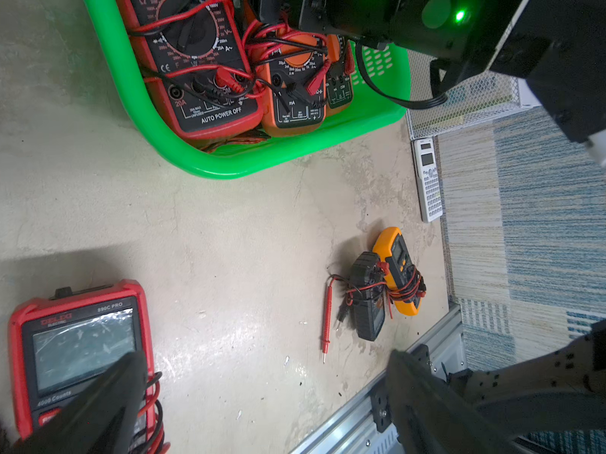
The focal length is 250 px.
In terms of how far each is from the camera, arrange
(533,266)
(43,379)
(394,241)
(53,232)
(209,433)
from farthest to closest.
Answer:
(533,266) → (394,241) → (209,433) → (53,232) → (43,379)

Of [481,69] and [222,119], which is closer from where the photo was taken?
[481,69]

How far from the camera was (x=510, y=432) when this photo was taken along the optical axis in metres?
0.394

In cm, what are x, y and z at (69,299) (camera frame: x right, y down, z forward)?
(-15.9, 4.6, 15.4)

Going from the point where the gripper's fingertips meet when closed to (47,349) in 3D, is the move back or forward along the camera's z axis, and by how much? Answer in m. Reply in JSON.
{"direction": "forward", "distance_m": 0.048}

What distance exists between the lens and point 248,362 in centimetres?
29.7

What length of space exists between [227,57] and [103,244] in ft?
0.589

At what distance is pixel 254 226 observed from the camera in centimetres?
30.6

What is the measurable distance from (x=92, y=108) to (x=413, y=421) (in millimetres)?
289

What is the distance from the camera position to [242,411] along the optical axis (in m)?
0.289

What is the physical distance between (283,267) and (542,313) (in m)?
0.602

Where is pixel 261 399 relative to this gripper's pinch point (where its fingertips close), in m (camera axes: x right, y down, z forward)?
(-0.039, 0.146, 0.212)

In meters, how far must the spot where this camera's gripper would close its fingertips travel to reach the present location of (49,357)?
0.160

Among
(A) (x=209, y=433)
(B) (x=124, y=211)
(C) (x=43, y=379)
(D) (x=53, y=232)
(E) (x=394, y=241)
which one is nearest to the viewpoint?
(C) (x=43, y=379)

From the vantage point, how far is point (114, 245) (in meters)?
0.205

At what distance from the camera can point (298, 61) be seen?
0.208 meters

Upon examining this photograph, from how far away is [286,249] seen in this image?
33.9 cm

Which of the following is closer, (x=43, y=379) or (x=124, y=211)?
(x=43, y=379)

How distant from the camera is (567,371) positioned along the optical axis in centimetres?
32.0

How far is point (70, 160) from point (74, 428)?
0.213 meters

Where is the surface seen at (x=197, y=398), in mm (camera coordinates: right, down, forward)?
(-110, 167, 254)

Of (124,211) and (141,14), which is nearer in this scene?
(141,14)

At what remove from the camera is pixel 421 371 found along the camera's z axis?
0.089m

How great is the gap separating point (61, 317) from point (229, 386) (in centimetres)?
18.7

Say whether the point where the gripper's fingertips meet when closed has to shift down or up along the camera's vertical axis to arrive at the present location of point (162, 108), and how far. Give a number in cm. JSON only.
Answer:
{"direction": "up", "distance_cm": 12.8}

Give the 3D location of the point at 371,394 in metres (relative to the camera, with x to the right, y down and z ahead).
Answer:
(0.111, 0.264, 0.457)

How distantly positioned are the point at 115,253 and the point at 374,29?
26.0cm
